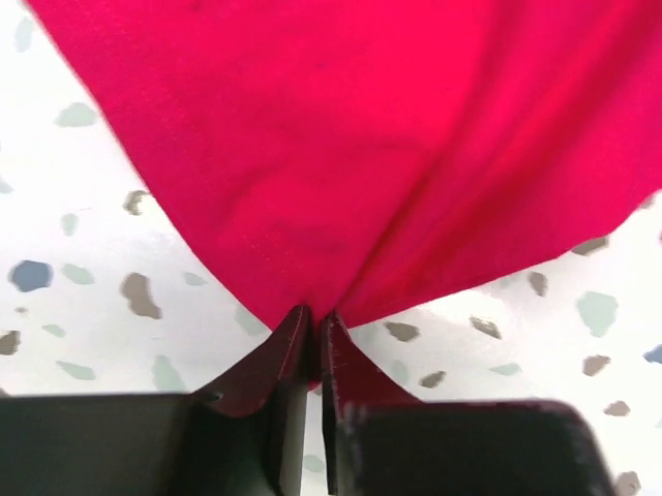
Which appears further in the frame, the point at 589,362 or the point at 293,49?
the point at 589,362

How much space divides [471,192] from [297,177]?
60 mm

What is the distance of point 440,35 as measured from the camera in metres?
0.124

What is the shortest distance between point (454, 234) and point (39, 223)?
0.149m

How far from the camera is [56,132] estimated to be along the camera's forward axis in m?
0.136

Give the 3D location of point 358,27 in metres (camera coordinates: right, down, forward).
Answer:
(0.006, -0.069, 0.124)

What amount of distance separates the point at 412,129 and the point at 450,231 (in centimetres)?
3.8

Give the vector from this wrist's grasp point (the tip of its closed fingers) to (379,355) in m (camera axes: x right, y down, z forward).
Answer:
(0.024, 0.016, 0.009)

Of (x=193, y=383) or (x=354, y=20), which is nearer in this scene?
(x=354, y=20)

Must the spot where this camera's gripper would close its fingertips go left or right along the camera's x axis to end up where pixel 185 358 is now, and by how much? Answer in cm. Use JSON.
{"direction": "left", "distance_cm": 5.2}

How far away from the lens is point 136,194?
5.57 inches

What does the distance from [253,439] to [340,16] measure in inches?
4.81

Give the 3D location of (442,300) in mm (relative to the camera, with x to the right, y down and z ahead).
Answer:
(39, 18, 151)

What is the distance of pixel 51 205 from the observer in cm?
14.2

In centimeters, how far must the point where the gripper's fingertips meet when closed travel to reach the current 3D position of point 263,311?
2.0

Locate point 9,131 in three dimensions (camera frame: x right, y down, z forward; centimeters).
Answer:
(-11.2, -4.1, 13.6)

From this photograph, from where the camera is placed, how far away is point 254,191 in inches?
5.44

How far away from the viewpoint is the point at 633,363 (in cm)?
15.8

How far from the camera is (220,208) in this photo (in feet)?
0.458

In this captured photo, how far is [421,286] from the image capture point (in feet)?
0.482

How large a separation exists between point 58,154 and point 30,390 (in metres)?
0.097

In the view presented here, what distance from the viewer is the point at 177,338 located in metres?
0.156

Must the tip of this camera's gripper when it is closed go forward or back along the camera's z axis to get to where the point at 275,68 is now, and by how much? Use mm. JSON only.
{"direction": "back", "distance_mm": 20}

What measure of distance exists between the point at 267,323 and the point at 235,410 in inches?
3.50

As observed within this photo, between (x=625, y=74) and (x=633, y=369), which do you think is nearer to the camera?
(x=625, y=74)
